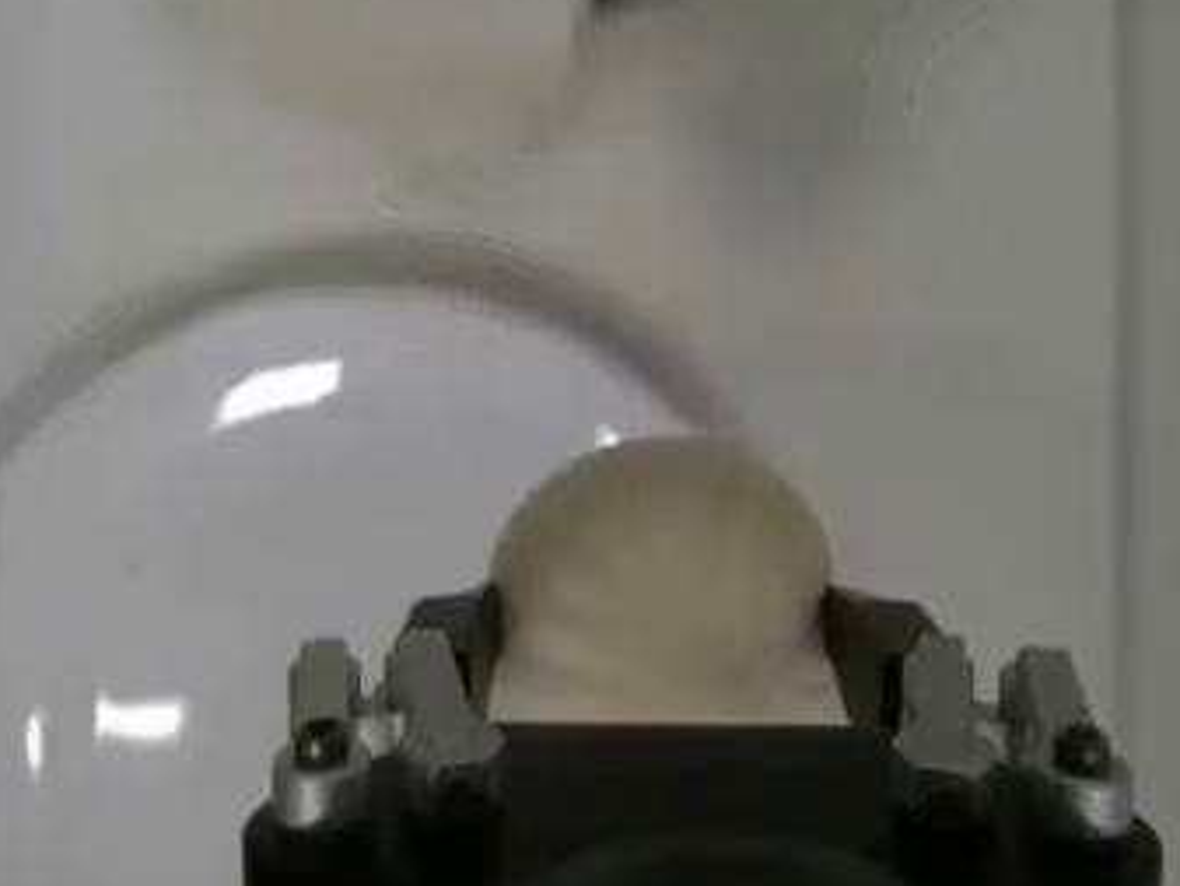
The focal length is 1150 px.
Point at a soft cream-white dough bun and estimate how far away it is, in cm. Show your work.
Position in the image: (660, 551)
Opposite edges: (495, 581), (828, 581)
Span in pixels = 828 - 495 = 333 px
Physical span ≈ 6.7 cm
Distance = focal length * physical span / span in pixels = 1150 * 6.7 / 333 = 23.1 cm
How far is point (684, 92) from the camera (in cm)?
46.1
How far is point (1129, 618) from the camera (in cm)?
48.1
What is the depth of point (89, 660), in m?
0.399
